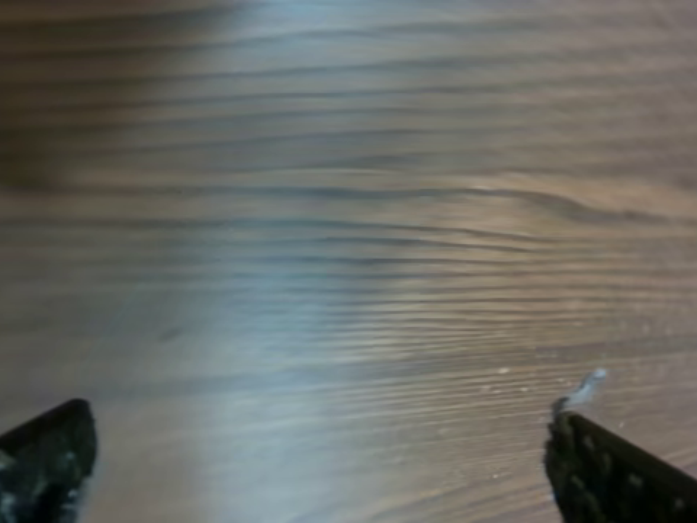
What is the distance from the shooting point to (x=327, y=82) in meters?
0.114

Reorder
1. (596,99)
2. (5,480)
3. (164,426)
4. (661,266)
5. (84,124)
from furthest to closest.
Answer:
(661,266) → (164,426) → (596,99) → (84,124) → (5,480)

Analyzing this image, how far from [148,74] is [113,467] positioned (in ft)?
0.460

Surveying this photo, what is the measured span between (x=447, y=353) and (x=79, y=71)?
5.76 inches

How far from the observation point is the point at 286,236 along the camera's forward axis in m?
0.134

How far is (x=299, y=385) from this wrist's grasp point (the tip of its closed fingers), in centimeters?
7.6

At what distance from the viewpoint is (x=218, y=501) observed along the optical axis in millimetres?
195

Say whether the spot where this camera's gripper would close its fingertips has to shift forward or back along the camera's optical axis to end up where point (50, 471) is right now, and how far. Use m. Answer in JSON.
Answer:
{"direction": "back", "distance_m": 0.020}

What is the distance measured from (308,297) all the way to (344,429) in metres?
0.070

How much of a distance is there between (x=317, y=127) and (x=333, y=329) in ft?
0.225

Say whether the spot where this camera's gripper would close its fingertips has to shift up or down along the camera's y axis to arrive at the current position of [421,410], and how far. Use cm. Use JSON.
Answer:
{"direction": "down", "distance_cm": 2.7}

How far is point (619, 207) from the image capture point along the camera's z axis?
0.161 m

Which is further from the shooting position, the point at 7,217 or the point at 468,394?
the point at 468,394

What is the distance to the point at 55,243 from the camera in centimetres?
11.8

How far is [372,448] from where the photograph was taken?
202 millimetres

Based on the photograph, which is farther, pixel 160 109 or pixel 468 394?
pixel 468 394

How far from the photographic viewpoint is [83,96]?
0.102 m

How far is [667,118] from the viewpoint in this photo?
0.146 meters

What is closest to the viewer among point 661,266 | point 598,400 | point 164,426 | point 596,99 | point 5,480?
point 5,480

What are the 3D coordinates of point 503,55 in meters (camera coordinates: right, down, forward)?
(0.039, -0.053, 0.122)

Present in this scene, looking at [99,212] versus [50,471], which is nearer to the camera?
[50,471]

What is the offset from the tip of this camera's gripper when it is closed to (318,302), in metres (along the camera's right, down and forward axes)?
(-0.004, -0.021, 0.056)

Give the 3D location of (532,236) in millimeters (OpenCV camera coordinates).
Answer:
(60, -8, 158)

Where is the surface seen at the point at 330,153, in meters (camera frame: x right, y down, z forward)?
(-0.005, -0.028, 0.124)

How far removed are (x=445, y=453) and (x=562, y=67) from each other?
16.7 centimetres

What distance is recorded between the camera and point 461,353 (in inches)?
7.16

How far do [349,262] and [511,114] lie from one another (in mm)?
62
